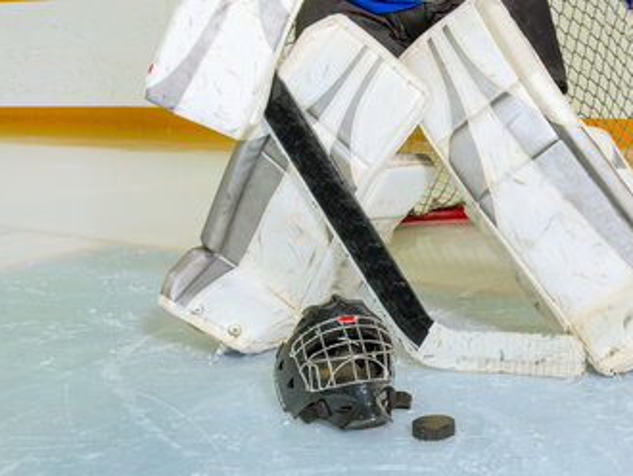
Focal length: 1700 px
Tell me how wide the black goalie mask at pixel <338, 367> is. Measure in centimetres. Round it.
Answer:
22 cm
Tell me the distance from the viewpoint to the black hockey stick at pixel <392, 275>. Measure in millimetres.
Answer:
3344 mm
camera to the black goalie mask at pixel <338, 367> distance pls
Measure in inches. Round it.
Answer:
121 in
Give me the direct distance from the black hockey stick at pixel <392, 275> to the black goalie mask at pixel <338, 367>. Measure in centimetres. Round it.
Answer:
34 cm
